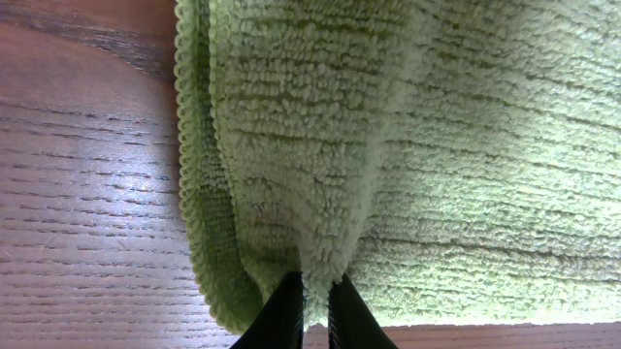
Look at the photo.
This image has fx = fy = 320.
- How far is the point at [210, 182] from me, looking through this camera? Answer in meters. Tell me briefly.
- The z-distance from the camera to the point at [210, 182] is 0.081 meters.
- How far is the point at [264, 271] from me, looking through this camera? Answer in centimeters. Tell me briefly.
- The point at [264, 271] sits 9.1 centimeters from the camera.
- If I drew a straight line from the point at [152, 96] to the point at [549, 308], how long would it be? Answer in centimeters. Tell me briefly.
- The distance separating the point at [152, 96] and the point at [549, 308] is roughly 16.2 centimeters.
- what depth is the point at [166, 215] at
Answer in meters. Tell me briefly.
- The distance between the lens and the point at [166, 215] is 0.086 meters.
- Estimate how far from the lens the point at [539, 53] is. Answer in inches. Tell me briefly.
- In this image, the depth of the point at [539, 53] is roughly 3.3 inches.
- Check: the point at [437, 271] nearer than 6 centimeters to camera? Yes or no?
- No
